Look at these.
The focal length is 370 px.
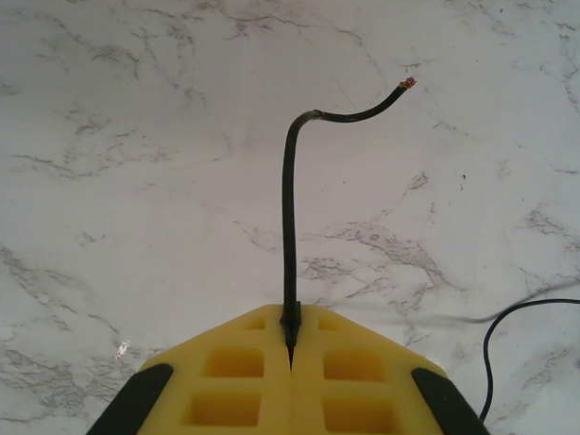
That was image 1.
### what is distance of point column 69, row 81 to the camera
Roughly 19.8 cm.

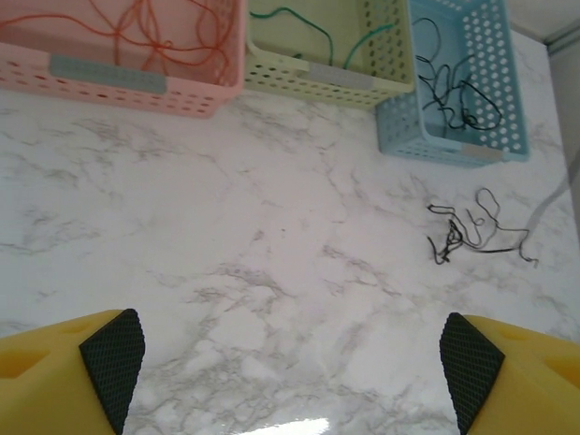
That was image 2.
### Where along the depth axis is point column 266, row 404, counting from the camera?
Roughly 36.1 cm.

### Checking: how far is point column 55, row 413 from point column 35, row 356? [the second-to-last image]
Roughly 3.7 cm.

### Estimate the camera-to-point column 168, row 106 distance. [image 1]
Roughly 20.6 cm.

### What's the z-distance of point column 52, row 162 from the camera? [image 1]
Roughly 20.0 cm.

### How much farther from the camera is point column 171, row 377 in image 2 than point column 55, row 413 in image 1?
11.4 cm.

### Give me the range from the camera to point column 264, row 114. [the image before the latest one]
Roughly 21.3 cm.

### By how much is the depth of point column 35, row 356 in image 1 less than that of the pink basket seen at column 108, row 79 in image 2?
6.4 cm.

